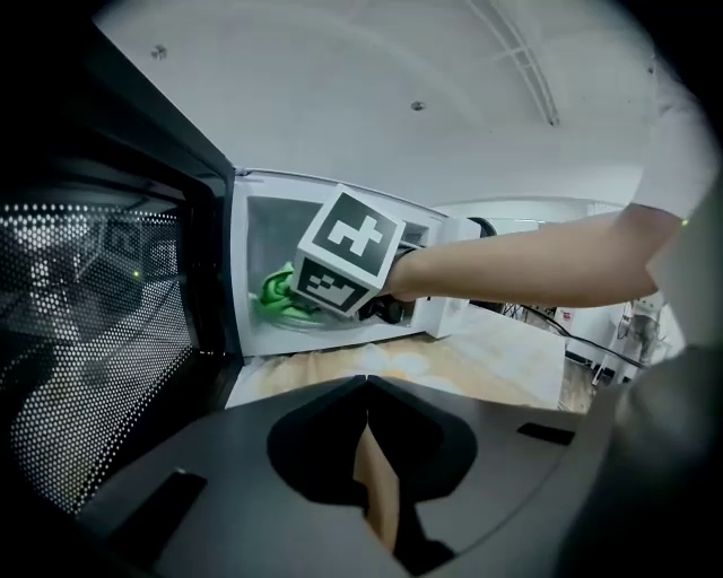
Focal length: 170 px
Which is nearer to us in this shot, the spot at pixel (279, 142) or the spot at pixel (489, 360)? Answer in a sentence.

The spot at pixel (489, 360) is closer.

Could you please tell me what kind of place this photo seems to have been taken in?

An indoor room with a white ceiling

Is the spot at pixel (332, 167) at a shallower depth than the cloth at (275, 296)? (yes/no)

no

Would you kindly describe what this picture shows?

A person's arm reaches towards an open, microwave-like white appliance with a green item inside, next to a cube bearing black-and-white markers, while dark gripper jaws show at the bottom.

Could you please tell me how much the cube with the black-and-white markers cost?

Sorry, I can't tell from the photo.

